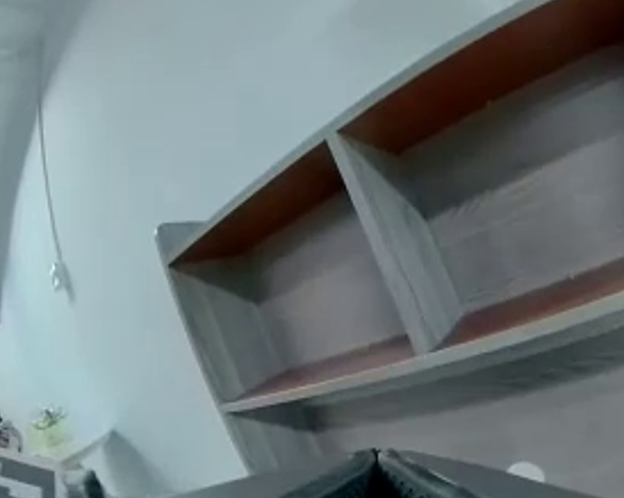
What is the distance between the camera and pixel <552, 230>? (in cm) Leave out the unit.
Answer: 29.5
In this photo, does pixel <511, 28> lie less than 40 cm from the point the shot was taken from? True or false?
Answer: True.
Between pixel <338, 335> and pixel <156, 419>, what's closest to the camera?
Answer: pixel <338, 335>
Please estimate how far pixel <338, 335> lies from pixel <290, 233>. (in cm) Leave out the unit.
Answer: 16.3
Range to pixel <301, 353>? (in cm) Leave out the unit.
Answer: 51.2
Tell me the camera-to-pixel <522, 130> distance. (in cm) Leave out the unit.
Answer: 30.7
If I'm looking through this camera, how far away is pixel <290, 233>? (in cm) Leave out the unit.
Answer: 50.8
